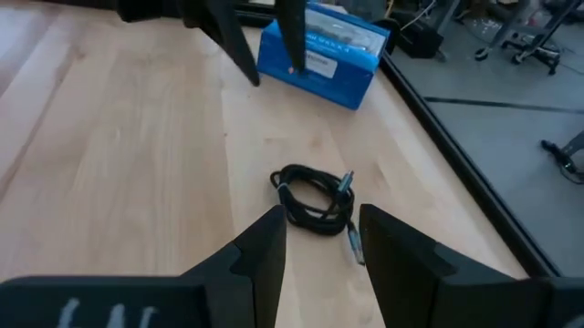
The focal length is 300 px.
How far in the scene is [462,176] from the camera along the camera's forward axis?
37.5 centimetres

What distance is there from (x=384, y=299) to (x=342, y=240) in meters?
0.20

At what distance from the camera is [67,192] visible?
254 millimetres

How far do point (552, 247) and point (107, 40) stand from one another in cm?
189.3

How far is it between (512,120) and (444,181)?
233.0 centimetres

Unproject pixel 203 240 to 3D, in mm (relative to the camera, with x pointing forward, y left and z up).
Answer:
(253, 75, -64)

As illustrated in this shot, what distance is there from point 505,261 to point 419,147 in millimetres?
168

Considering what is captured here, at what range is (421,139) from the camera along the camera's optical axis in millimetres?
419

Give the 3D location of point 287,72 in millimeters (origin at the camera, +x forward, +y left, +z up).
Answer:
(431, 4, 136)

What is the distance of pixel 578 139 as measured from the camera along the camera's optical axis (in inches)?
76.09

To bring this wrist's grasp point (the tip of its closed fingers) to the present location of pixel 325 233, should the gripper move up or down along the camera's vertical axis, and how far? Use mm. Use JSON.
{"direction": "down", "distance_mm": 46}

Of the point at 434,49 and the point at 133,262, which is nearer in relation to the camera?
the point at 133,262

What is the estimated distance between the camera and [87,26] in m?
0.43

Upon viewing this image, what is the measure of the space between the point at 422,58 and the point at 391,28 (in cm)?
231.3

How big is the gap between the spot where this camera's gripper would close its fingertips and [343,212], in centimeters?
17.8

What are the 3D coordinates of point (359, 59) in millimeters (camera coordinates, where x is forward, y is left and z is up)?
(400, -93, 144)

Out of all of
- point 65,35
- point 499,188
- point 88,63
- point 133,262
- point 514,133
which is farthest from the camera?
point 514,133

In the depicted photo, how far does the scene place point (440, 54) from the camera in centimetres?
268.3

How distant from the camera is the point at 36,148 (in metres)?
0.28

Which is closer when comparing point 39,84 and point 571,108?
point 39,84

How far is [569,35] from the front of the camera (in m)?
3.38

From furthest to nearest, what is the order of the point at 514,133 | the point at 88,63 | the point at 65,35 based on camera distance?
1. the point at 514,133
2. the point at 65,35
3. the point at 88,63

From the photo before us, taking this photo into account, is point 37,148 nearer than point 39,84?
Yes

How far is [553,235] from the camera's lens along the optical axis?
145.3cm

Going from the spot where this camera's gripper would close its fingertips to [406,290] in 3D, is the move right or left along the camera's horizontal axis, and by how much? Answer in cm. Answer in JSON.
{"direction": "right", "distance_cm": 1.7}

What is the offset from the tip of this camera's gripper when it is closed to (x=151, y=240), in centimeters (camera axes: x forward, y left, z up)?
(13.4, 12.6, -4.4)

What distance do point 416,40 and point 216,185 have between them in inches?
107.93
